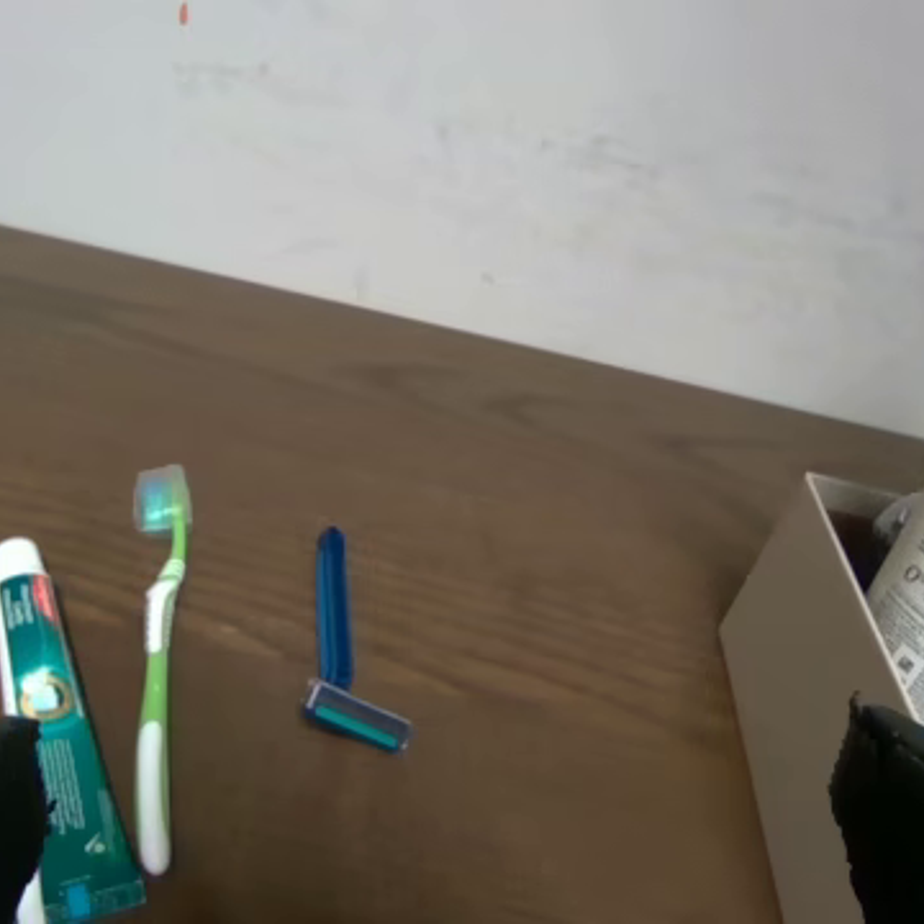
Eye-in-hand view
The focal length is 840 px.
Is the teal Colgate toothpaste tube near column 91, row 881 most distant from the left or right edge of the photo?
Right
In the camera's view, shifting the gripper which way, left or right, would widen the sideways gap to the teal Colgate toothpaste tube?
Right
